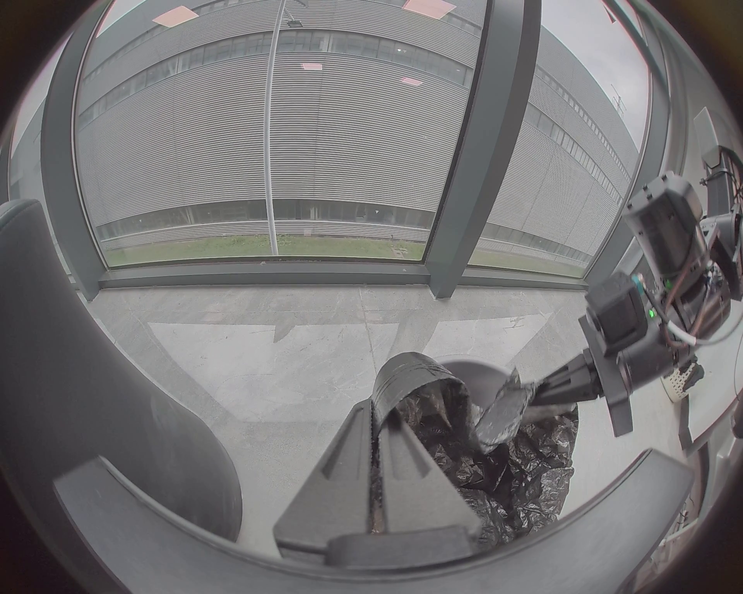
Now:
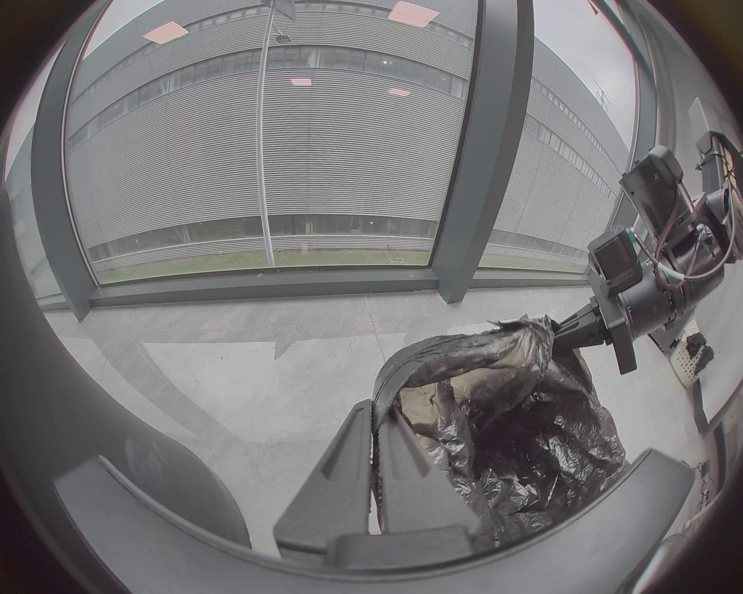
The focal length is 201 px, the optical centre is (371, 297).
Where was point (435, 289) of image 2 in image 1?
[426, 284]
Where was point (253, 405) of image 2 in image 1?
[253, 379]
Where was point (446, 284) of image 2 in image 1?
[436, 279]
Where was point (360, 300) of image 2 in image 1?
[354, 290]
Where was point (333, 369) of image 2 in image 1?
[324, 351]
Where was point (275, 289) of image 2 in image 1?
[277, 276]
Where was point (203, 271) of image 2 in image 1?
[210, 257]
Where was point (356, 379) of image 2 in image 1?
[344, 362]
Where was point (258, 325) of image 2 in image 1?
[260, 309]
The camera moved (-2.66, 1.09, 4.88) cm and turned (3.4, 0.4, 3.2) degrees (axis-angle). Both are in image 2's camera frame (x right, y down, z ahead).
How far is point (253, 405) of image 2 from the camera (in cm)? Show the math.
Same point in image 1: (253, 379)
Lens distortion: too large to triangulate
Estimated depth ≈ 31.9 cm
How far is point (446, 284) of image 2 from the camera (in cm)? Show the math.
Same point in image 1: (436, 279)
Lens distortion: small
With the camera's turn undone = (436, 279) rotated by (-3.4, -0.4, -3.2) degrees = (433, 287)
Shift in x = 433 - 446 = -13 px
Pixels from centre = 433 - 371 = 62 px
Depth = (focal length * move right - pixels from centre * move ahead) / shift = (201 * (-2.66) - 62 * 4.88) / (-13) = (-534.66 - 302.56) / (-13) = -837.22 / (-13) = 64.4 cm
